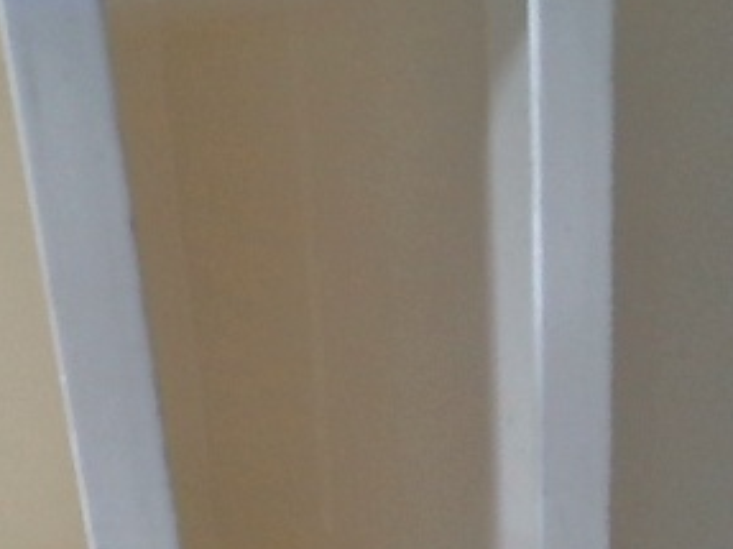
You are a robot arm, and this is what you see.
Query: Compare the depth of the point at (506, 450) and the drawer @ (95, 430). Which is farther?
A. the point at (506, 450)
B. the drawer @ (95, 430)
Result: A
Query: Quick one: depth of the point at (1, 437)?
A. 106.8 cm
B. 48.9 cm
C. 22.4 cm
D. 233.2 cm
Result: B
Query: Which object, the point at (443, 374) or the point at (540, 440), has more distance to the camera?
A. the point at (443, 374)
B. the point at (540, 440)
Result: A
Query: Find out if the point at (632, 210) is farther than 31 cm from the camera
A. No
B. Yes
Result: A
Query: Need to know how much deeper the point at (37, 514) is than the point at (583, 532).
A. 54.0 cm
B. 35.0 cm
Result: B
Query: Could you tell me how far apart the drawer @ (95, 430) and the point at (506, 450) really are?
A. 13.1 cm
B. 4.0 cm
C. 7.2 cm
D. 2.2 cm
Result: C
